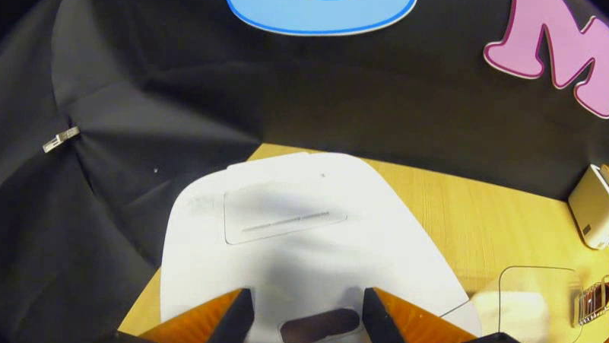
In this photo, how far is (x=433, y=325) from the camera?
88 millimetres

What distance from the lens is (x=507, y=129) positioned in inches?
13.57

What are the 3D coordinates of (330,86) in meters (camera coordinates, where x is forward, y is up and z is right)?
(0.409, 0.173, 0.045)

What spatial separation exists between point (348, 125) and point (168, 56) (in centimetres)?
41.3

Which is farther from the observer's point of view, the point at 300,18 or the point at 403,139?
the point at 403,139

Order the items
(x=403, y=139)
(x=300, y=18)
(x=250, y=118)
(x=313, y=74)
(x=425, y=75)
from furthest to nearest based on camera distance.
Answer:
(x=250, y=118)
(x=403, y=139)
(x=313, y=74)
(x=425, y=75)
(x=300, y=18)

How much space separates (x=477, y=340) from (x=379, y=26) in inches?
15.53

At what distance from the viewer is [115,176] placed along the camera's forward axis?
1.664ft

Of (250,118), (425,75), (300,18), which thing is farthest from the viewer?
(250,118)

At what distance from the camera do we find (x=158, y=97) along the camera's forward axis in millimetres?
482

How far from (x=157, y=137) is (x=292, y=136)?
0.346 metres

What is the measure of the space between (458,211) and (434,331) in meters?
0.444

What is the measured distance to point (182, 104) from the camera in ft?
1.665

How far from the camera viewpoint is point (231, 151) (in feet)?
2.085

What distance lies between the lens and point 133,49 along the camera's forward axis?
1.224 ft

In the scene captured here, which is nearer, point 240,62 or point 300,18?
point 300,18

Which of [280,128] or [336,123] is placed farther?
[280,128]

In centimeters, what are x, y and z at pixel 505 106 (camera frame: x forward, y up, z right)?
(31.0, 14.6, 35.1)

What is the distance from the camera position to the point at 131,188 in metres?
0.546

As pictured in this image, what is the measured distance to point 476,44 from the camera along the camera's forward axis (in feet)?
0.820

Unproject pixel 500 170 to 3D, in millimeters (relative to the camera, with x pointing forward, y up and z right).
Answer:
(430, 17, 450)

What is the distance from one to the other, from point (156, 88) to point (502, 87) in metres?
0.696

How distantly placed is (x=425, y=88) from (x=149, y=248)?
836 millimetres
